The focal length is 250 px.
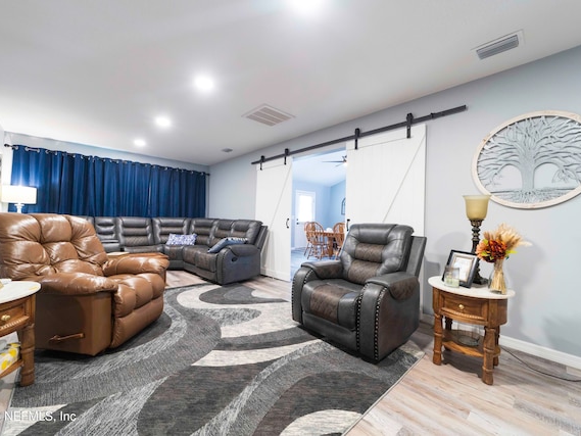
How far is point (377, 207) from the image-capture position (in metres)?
3.01

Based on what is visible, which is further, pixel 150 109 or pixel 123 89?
pixel 150 109

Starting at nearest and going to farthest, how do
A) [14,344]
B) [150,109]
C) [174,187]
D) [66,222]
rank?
[14,344], [66,222], [150,109], [174,187]

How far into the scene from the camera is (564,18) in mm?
1643

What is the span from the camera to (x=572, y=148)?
1.90 metres

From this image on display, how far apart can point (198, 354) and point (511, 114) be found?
323 centimetres

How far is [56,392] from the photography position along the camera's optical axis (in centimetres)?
144

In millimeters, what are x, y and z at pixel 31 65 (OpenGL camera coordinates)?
(-2277, 1336, -2209)

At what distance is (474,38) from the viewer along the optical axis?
72.0 inches

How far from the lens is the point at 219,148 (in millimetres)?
4848

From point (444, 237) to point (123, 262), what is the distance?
3178 mm

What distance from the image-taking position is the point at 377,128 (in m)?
3.06

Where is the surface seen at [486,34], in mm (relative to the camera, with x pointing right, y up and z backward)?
(1387, 1301, -1788)

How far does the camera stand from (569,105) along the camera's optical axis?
1936 millimetres

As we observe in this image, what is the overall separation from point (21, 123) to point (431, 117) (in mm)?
5419

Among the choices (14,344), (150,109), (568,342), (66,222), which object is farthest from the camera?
(150,109)

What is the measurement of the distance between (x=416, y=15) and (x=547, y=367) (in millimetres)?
2653

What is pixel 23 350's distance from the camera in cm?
148

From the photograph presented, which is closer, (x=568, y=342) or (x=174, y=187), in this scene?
(x=568, y=342)

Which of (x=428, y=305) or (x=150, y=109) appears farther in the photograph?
(x=150, y=109)

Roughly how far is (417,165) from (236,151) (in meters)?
3.47

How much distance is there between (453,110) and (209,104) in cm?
260

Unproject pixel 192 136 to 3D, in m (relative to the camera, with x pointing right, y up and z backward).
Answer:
(-1.61, 1.35, -4.15)
